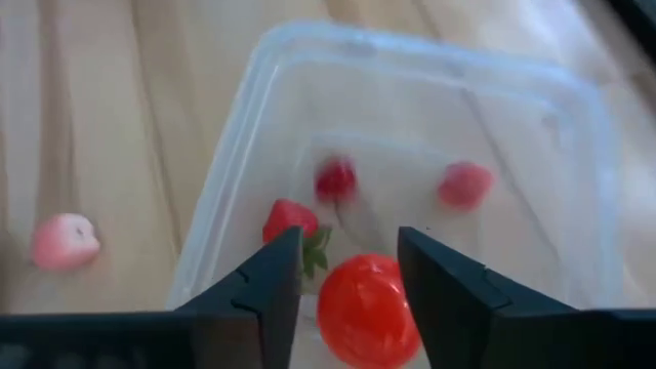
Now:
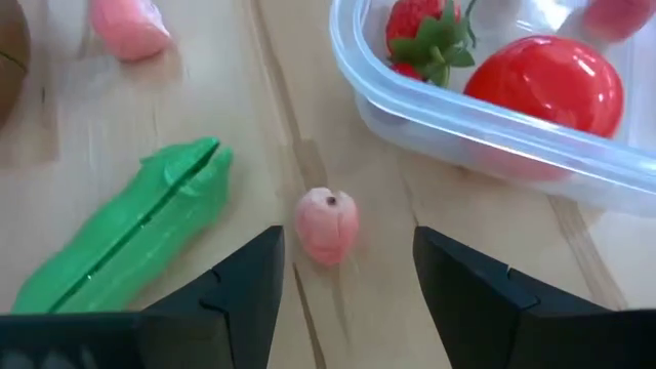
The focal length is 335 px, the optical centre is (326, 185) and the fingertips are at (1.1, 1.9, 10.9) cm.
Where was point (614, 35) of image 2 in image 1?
[462, 210]
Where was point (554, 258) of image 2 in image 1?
out of view
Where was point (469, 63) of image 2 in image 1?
[324, 265]
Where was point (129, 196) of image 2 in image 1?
out of view
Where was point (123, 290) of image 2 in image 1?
out of view
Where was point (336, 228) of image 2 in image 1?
out of view
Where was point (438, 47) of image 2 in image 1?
[302, 247]
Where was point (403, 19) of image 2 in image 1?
[278, 222]
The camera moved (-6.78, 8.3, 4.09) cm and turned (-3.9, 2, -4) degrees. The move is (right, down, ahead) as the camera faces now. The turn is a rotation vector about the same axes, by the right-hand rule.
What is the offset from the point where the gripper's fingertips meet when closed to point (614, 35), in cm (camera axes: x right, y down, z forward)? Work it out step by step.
Match in image 1: (462, 210)
Lens distortion: small
With the camera's turn undone = (462, 210) rotated by (3.9, -2, 4) degrees = (447, 196)
Disparity in x = 447 - 614 = -167 px
Pixels from centre = 447 - 326 = 121 px
Depth = (focal length × move right - pixels from centre × move ahead) / disparity = (335 × (-6.78) - 121 × 4.09) / (-167) = (-2271.3 - 494.89) / (-167) = -2766.19 / (-167) = 16.6 cm
Right of the camera ≈ 14.5 cm
Down from the camera ≈ -7.5 cm
Offset = (right, down, depth) - fingertips = (14.5, -7.5, 16.6) - (1.1, 1.9, 10.9) = (13.4, -9.4, 5.7) cm
If I closed now, would that point be between the fingertips? no
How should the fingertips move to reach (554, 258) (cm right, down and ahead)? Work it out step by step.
Match in image 1: out of view, so can't triangulate
Depth by eye ≈ 14.7 cm
Right of the camera = (x - centre x) × depth / focal length = (554 - 326) × 14.7 / 335 = 10.0 cm
Down from the camera = (y - centre y) × depth / focal length = (258 - 185) × 14.7 / 335 = 3.2 cm
Offset = (right, down, depth) - fingertips = (10.0, 3.2, 14.7) - (1.1, 1.9, 10.9) = (8.9, 1.3, 3.8) cm
If I closed now, would that point be between the fingertips? no
